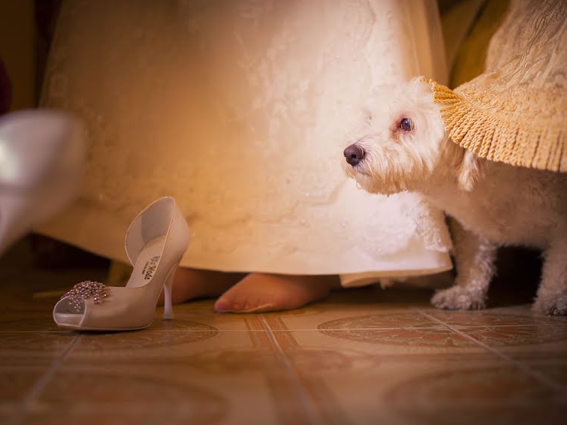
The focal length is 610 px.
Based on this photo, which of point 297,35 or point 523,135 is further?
point 297,35

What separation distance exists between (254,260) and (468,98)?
1.83 feet

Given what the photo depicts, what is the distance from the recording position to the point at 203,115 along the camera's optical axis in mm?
1376

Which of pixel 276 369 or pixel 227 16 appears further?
pixel 227 16

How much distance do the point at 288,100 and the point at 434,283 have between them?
555 millimetres

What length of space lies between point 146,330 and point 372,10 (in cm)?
78

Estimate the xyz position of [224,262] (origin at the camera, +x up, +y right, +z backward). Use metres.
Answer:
(-0.11, -0.13, -1.35)

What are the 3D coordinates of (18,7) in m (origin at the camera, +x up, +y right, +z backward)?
(0.97, -1.26, -2.86)

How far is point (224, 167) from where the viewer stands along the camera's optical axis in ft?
4.46

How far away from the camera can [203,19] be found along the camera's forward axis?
52.9 inches

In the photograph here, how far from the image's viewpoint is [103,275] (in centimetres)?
193

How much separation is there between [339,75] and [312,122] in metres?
0.12

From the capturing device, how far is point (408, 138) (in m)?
1.14

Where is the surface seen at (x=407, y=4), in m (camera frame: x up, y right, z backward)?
(0.44, 0.26, -1.28)

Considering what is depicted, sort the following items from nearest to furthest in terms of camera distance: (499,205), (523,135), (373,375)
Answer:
(373,375) < (523,135) < (499,205)

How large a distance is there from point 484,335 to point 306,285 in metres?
0.43

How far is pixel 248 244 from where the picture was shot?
1.34 m

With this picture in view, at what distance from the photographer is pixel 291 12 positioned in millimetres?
1312

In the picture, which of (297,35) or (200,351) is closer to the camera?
(200,351)

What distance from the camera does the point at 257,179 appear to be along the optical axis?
1.34m

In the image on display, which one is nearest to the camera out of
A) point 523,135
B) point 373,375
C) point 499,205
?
point 373,375

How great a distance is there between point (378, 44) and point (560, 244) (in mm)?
547

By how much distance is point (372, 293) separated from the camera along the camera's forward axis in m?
1.54
